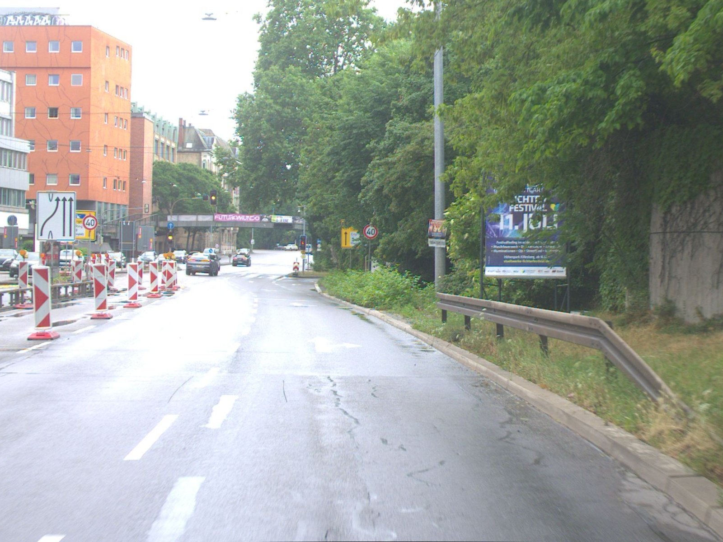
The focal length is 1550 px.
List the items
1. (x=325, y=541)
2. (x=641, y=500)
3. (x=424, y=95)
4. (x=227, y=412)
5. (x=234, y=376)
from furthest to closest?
(x=424, y=95), (x=234, y=376), (x=227, y=412), (x=641, y=500), (x=325, y=541)

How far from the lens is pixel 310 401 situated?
1559 centimetres

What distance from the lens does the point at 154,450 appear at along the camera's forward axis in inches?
464

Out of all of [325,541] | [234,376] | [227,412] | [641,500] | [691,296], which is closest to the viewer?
[325,541]

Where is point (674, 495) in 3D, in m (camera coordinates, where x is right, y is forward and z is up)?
(1.94, 9.58, -1.38)

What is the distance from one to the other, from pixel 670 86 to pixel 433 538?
13220 mm

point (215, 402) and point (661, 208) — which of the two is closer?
point (215, 402)

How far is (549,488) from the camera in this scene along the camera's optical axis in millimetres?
10038

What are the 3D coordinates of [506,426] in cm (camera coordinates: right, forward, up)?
(127, 1356, -135)

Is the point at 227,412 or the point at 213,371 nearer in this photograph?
the point at 227,412

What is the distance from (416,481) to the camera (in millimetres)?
10085

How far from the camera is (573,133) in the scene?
1947 centimetres

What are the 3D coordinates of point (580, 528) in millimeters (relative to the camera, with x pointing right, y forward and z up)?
(1212, 8550, -1413)

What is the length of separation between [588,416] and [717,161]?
8728 mm

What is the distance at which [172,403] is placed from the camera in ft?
50.4

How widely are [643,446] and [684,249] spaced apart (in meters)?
11.0

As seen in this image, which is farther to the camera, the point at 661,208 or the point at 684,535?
the point at 661,208

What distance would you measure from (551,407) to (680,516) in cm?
632

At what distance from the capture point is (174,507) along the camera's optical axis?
914 cm

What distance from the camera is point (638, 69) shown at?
1873 cm

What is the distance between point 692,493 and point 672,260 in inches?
538

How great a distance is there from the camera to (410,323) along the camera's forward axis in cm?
3519

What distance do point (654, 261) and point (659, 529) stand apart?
60.3 ft
